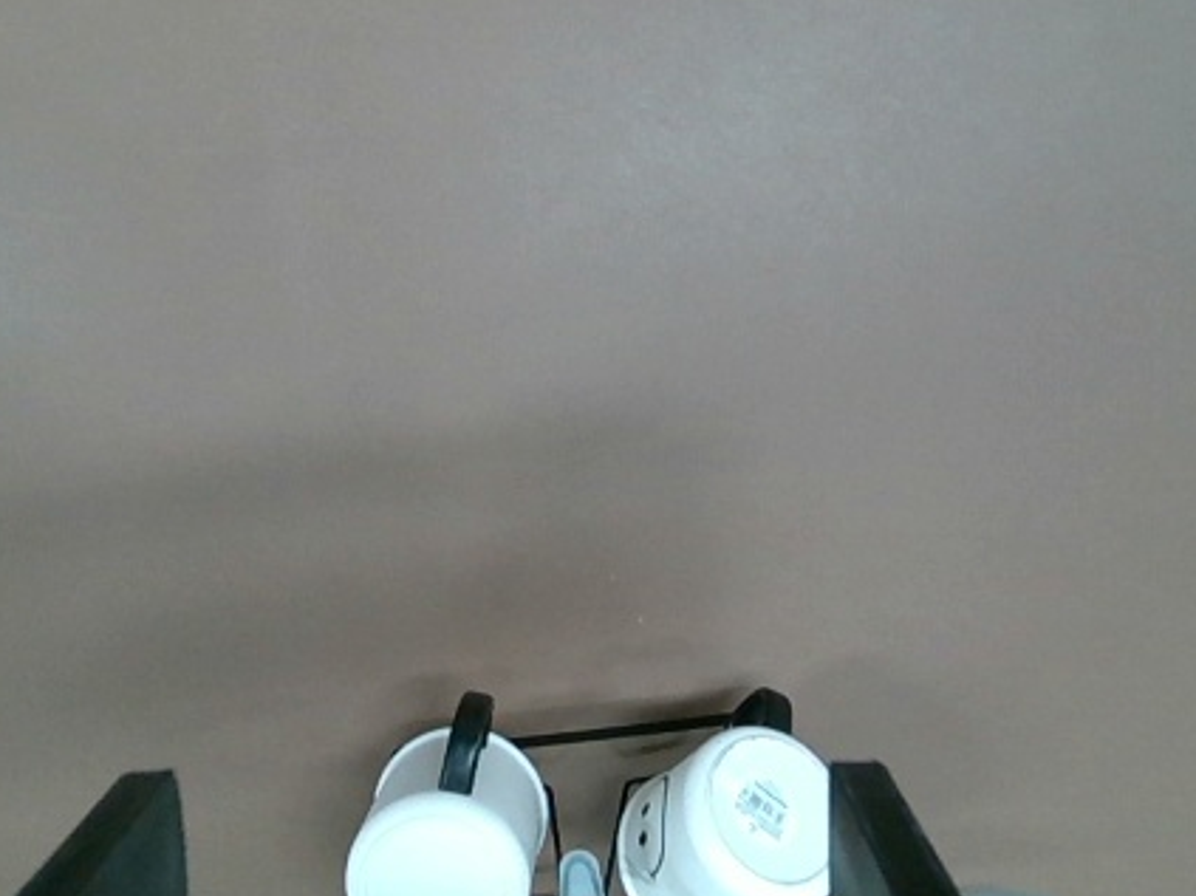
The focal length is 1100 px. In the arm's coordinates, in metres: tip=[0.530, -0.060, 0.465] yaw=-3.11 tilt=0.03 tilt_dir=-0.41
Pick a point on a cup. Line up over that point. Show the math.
Cup: pixel (722, 835)
Where the gripper would land: (577, 408)
Error right in the image ≈ 0.067 m
Error up in the image ≈ -0.180 m
Image right, in the arm's axes = (cos(yaw), sin(yaw)) = (cos(-3.11), sin(-3.11)) = (-1.000, -0.032)
Image up, in the arm's axes = (-sin(yaw), cos(yaw)) = (0.032, -1.000)
Move = error right × image right + error up × image up = 0.067 × (-1.000, -0.032) + (-0.180) × (0.032, -1.000) = (-0.073, 0.178) m
Goal = tip + move = (0.530, -0.060) + (-0.073, 0.178) = (0.457, 0.118) m
Distance to move = √((-0.073)² + 0.178²) = 0.192 m
Lined up before the move (within 0.02 m)? 0.192 ≥ 0.02, so no
